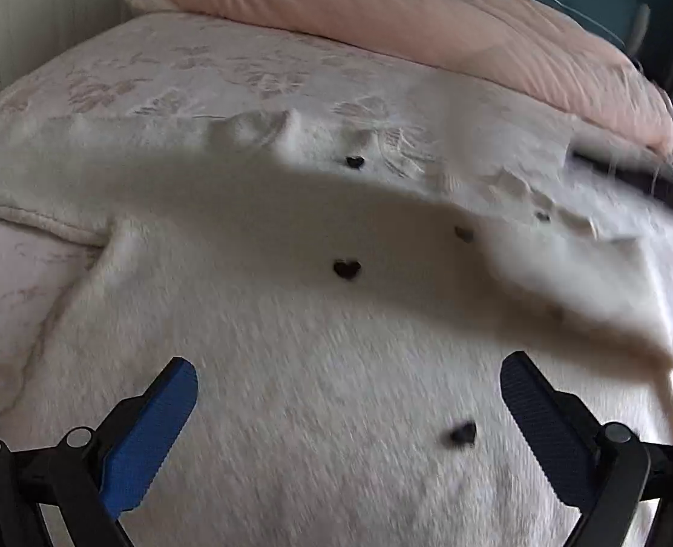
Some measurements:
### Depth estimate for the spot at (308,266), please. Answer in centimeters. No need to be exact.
27 cm

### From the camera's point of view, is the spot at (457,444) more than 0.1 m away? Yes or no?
Yes

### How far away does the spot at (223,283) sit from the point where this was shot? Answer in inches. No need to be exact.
10 in

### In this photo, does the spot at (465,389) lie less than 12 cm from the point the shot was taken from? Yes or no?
No

